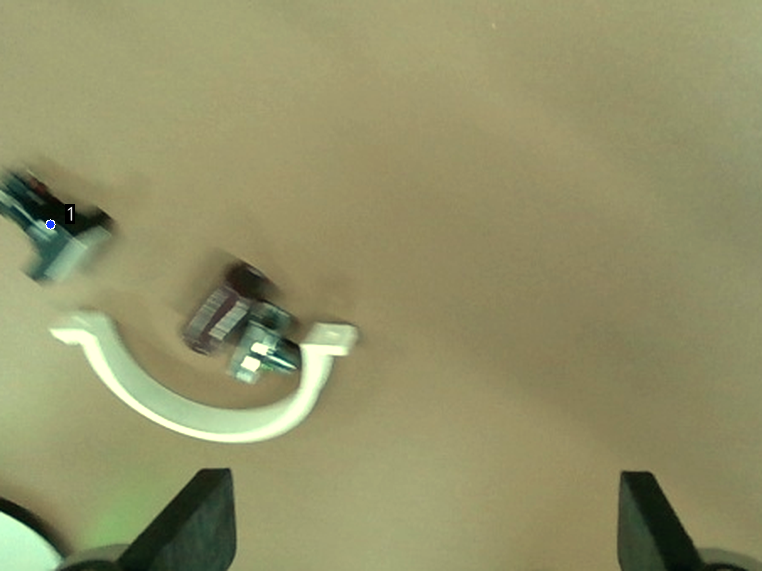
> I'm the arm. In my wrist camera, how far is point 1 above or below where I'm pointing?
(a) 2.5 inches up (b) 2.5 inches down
a
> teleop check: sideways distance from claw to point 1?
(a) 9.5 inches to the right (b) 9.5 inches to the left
b
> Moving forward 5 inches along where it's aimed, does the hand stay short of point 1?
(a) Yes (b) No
a
